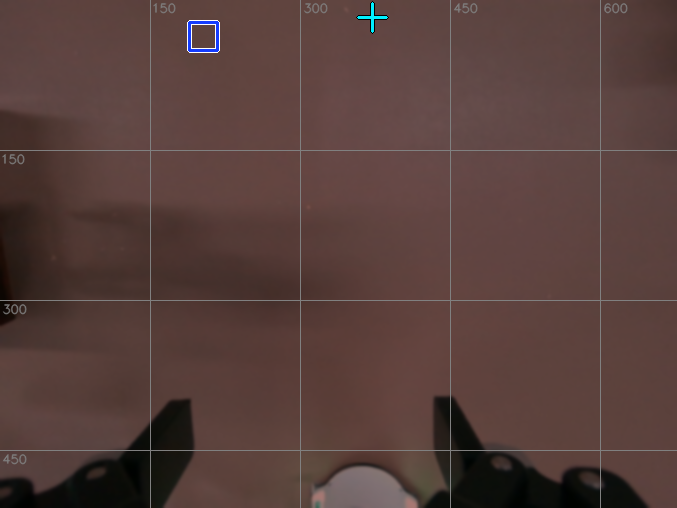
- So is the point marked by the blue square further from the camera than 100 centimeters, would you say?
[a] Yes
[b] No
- b
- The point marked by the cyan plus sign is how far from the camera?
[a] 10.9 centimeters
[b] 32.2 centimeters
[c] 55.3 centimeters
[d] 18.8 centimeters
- c
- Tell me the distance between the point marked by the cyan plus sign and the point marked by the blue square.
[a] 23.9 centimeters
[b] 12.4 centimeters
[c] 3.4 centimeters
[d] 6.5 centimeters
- a
